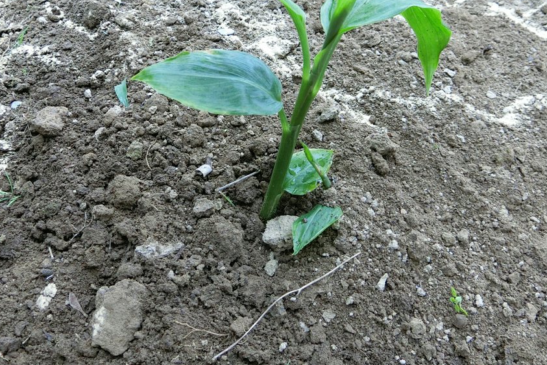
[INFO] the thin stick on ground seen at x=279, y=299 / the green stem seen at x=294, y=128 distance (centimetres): 13.9
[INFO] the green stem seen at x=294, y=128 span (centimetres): 14.5
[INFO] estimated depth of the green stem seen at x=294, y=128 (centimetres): 45.0
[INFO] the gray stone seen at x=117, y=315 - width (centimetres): 3.6
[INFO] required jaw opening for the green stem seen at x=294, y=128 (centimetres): 1.5
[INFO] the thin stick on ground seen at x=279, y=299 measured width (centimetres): 0.3
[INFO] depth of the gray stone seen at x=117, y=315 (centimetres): 46.9
